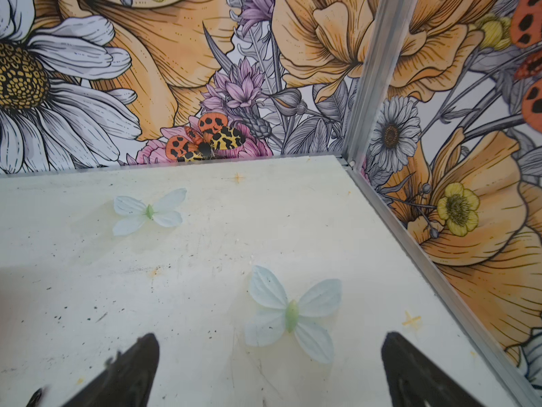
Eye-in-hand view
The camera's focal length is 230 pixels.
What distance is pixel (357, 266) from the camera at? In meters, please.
0.28 meters.
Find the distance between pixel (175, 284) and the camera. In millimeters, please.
251 millimeters.
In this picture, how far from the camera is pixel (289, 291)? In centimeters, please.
25 centimeters.
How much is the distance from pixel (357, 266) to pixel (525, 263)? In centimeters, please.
17 centimeters.
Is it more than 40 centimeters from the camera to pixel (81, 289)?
No.
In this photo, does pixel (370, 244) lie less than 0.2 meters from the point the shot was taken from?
No.
